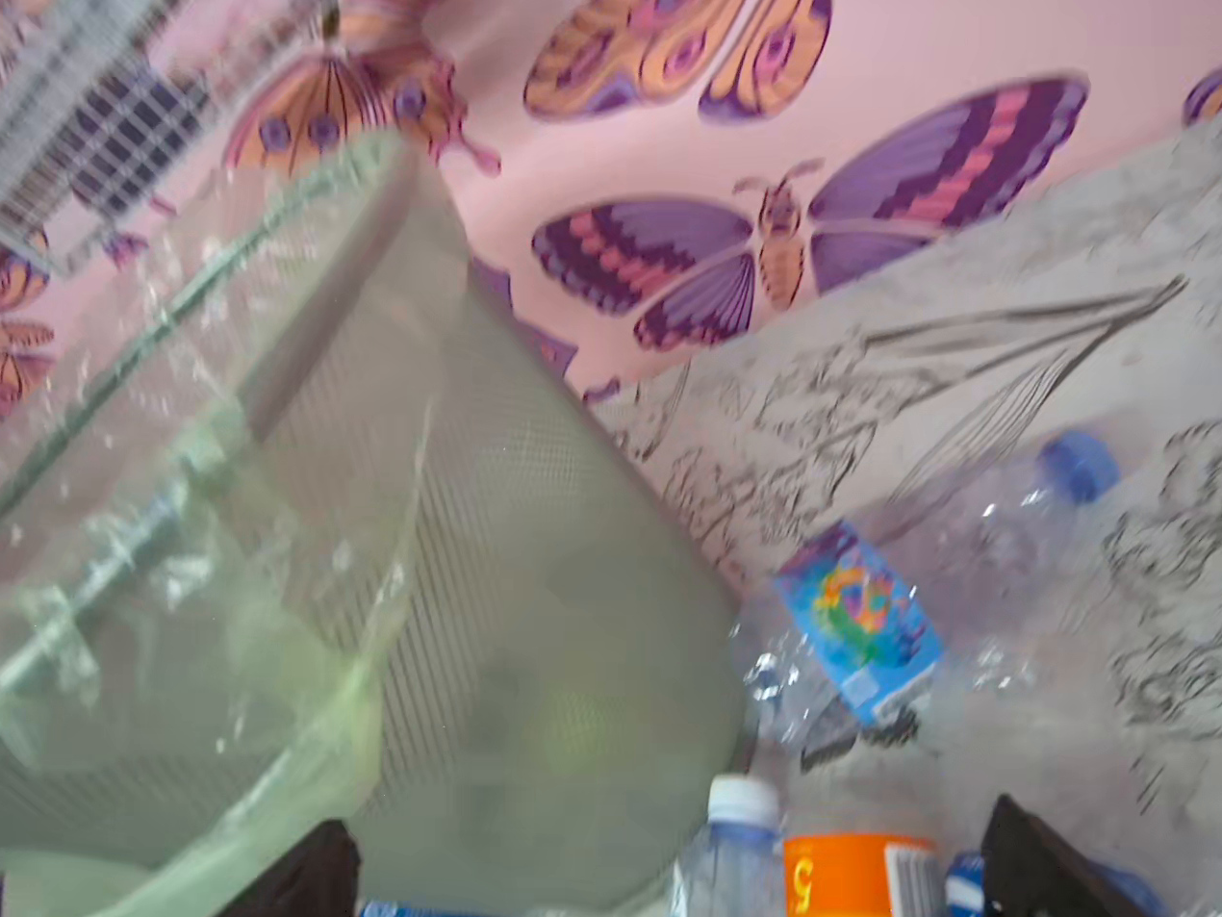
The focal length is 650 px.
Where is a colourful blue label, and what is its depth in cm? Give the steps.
Location: (852, 602)
Endpoints: (814, 650), (912, 590)
Size in the image = sqrt((912 - 814)**2 + (650 - 590)**2) = 115 px
Actual size ~ 4.8 cm
Distance = focal length * actual size / size in the image = 650 * 4.8 / 115 = 27.1 cm
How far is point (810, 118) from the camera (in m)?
0.43
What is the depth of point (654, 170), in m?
0.46
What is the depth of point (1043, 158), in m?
0.43
